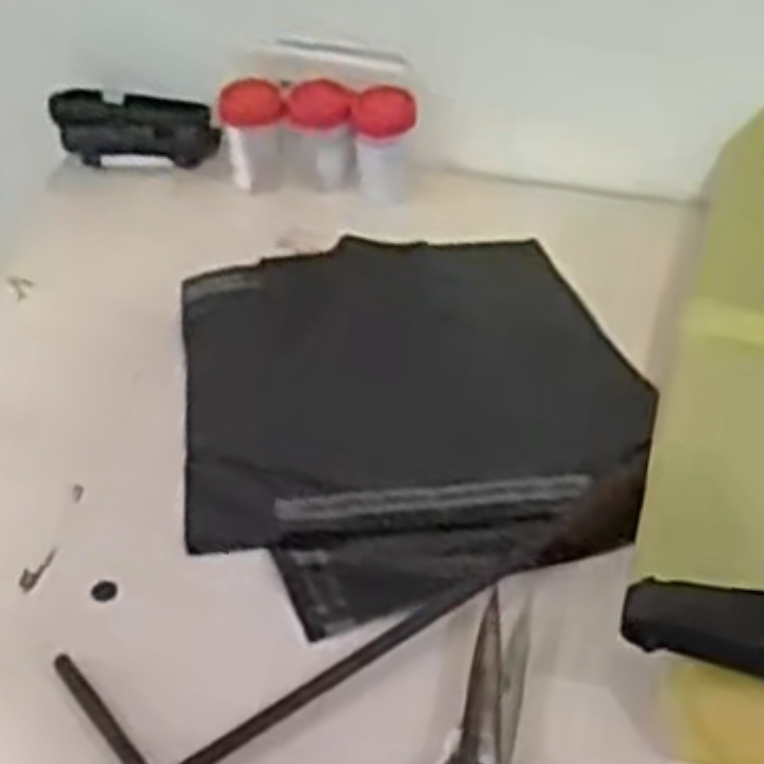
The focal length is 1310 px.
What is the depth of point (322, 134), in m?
0.866
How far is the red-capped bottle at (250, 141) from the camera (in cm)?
88.5
